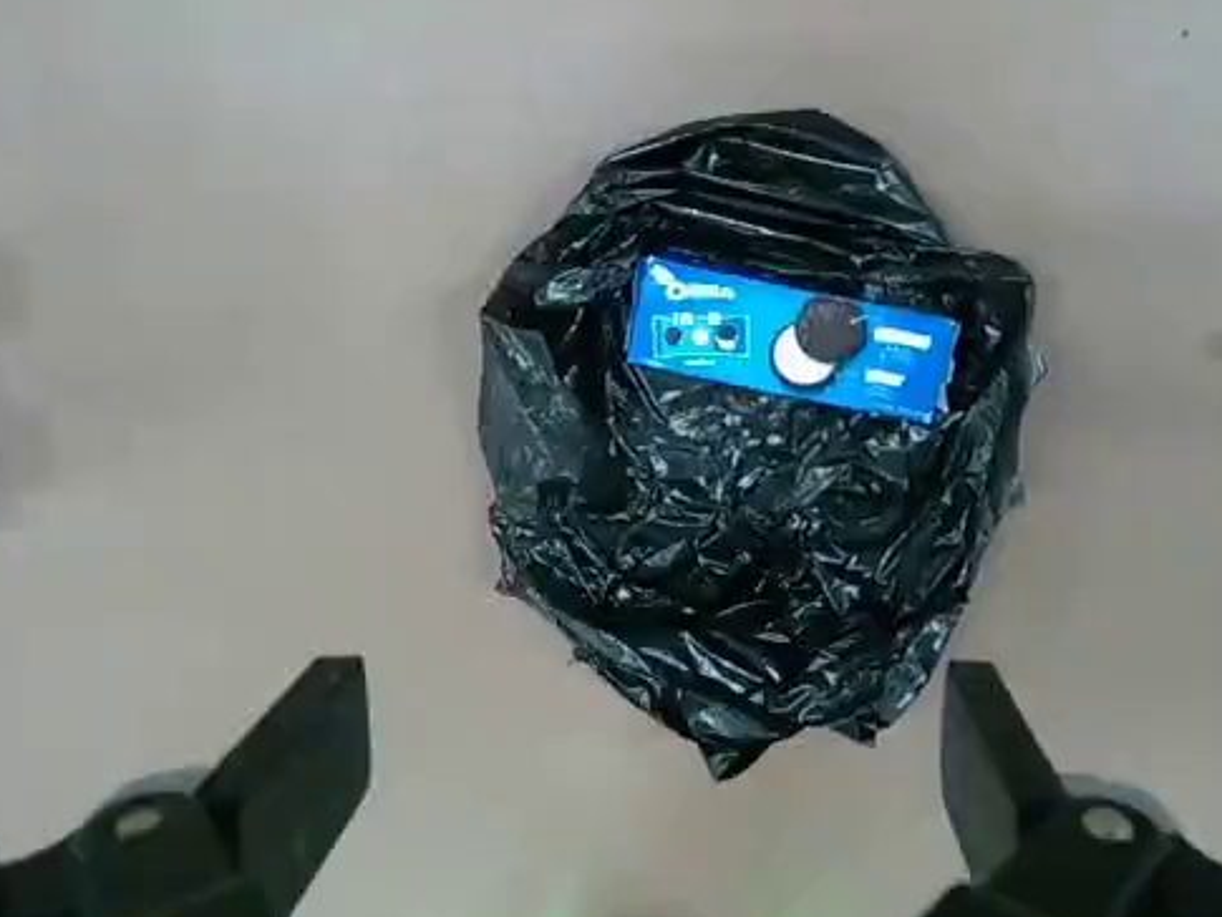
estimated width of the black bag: 329 millimeters
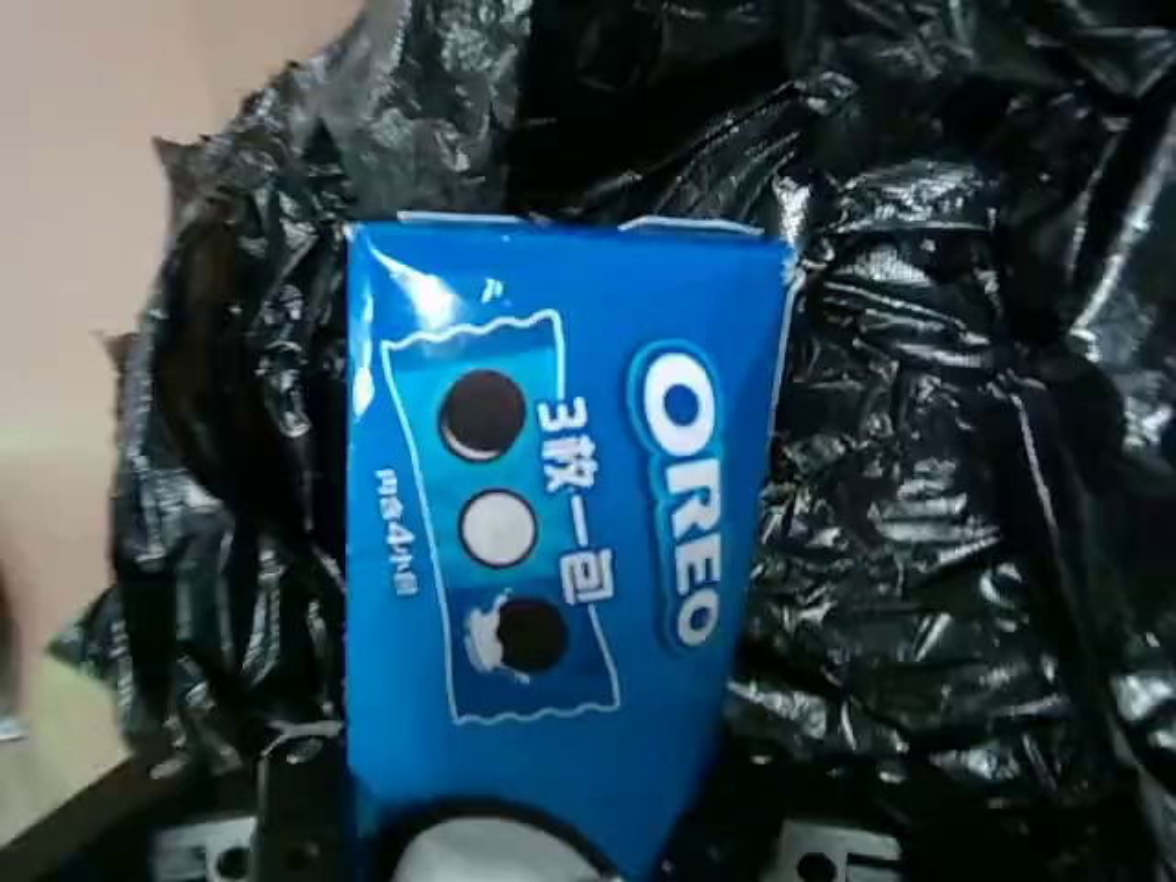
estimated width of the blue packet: 53 millimeters
